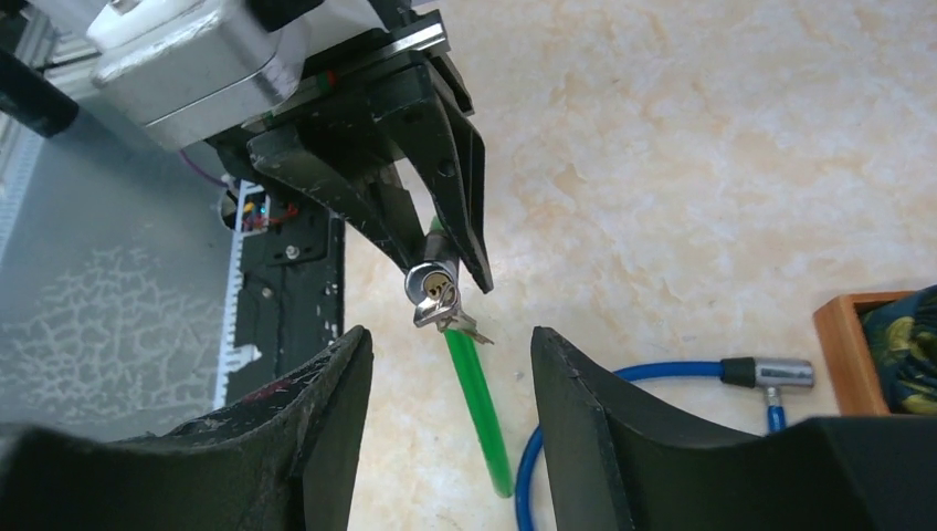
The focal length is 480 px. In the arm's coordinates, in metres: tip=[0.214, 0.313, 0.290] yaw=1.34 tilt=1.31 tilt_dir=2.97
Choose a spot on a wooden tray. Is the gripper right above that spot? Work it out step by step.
Wooden tray: pixel (850, 365)
Going straight down, the gripper lands at: (527, 432)
Gap right in the picture ~ 0.234 m
Gap up in the picture ~ 0.035 m
Picture right, in the arm's axes = (cos(yaw), sin(yaw)) = (cos(1.34), sin(1.34)) = (0.229, 0.973)
Picture up, in the arm's axes = (-sin(yaw), cos(yaw)) = (-0.973, 0.229)
Move = gap right * picture right + gap up * picture up = 0.234 * (0.229, 0.973) + 0.035 * (-0.973, 0.229) = (0.020, 0.236) m
Goal = tip + move = (0.214, 0.313) + (0.020, 0.236) = (0.234, 0.549) m
Length of the move = sqrt(0.020**2 + 0.236**2) = 0.237 m
Lined up (within 0.02 m)? 0.237 >= 0.02, so no
